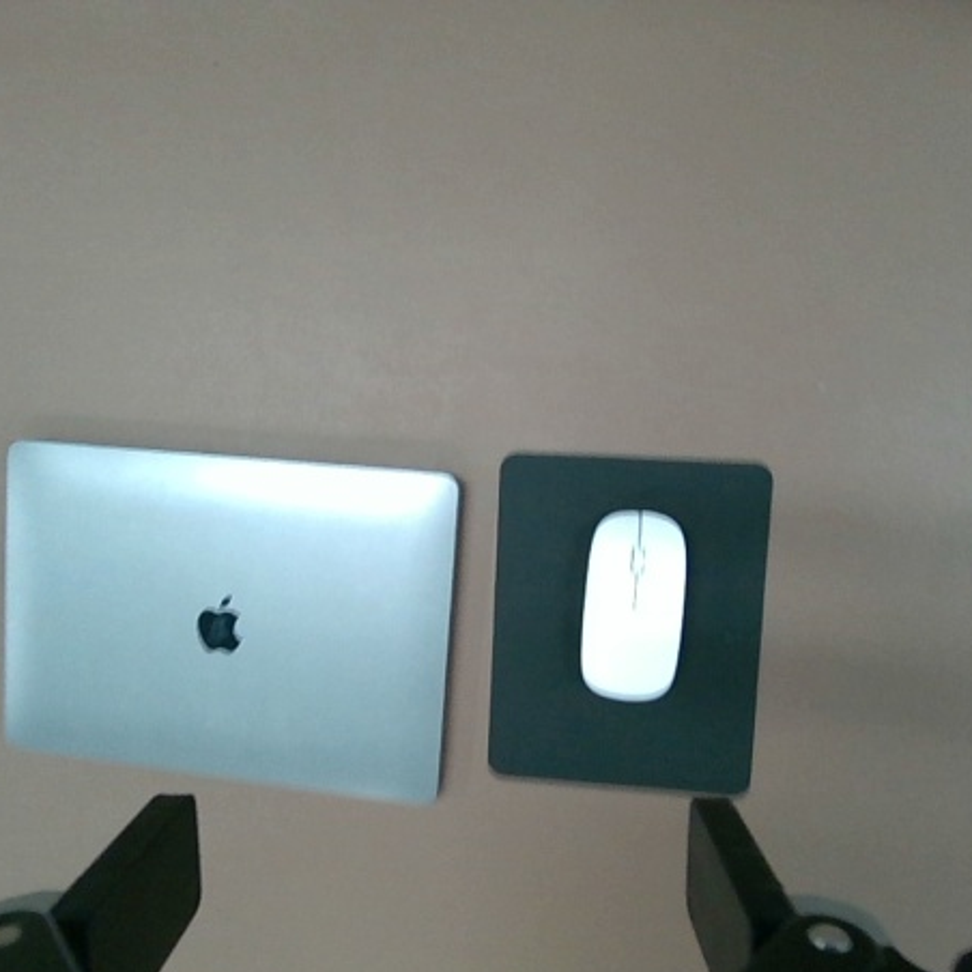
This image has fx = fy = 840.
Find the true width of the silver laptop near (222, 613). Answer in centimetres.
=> ~21.3 cm
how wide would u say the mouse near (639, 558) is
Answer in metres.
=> ~0.059 m
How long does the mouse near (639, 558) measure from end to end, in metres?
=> ~0.116 m
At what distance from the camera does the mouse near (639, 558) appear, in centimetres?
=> ~50.0 cm
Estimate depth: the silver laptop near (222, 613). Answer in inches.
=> ~21.4 in
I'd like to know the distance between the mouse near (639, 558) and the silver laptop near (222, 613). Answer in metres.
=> ~0.271 m
